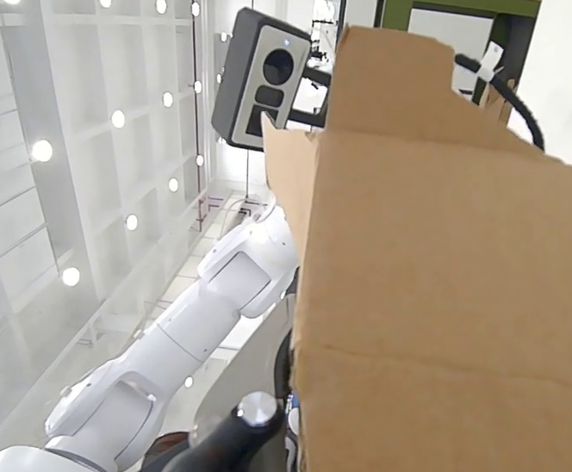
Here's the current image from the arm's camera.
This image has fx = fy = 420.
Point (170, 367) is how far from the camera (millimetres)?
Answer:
The distance from the camera to point (170, 367) is 553 millimetres.
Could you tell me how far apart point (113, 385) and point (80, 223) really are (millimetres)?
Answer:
The real-world distance between point (113, 385) and point (80, 223) is approximately 5266 millimetres.
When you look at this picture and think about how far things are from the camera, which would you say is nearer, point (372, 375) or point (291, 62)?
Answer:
Out of point (372, 375) and point (291, 62), closest to the camera is point (372, 375).
